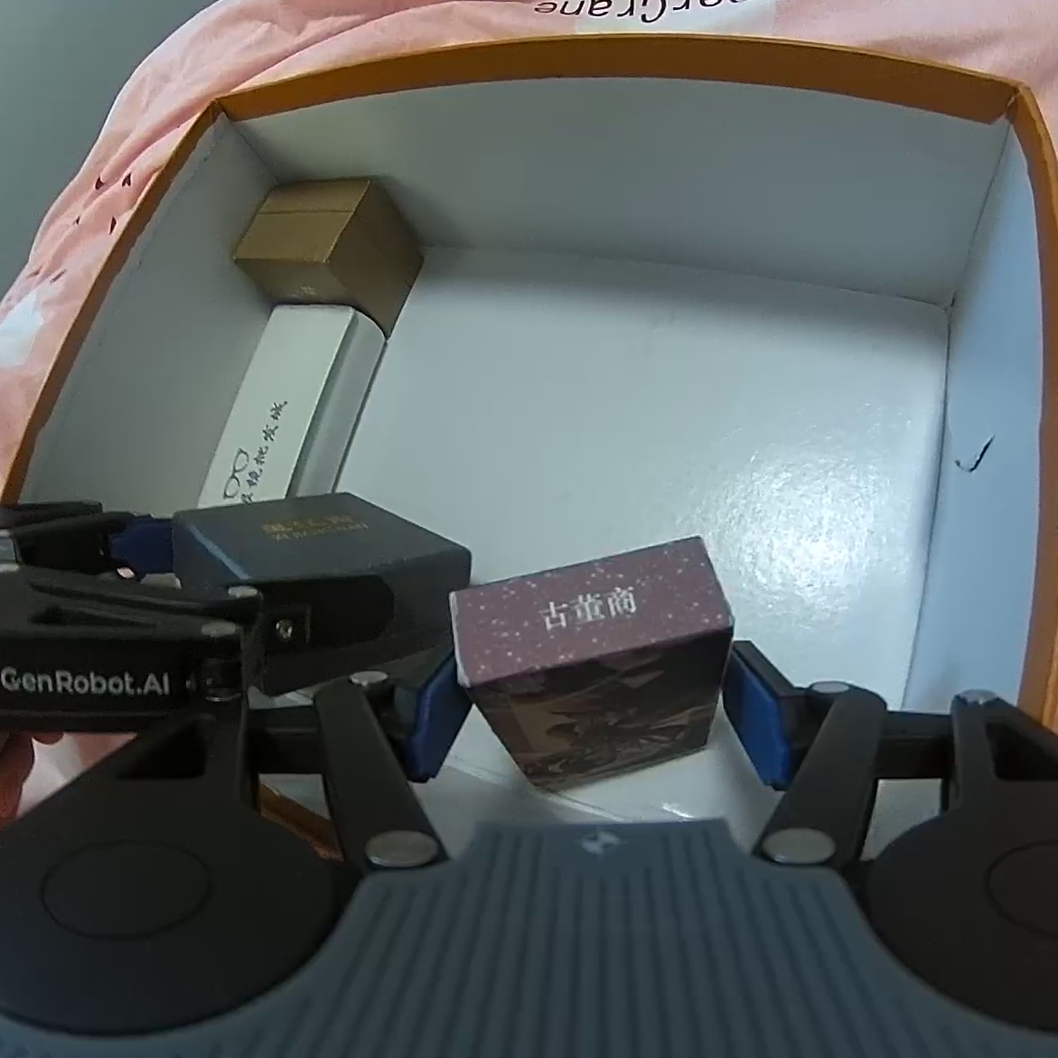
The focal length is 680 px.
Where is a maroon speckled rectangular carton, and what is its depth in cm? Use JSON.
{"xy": [590, 652], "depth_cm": 11.7}
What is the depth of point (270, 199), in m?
0.250
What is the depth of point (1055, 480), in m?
0.110
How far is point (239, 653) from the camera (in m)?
0.106
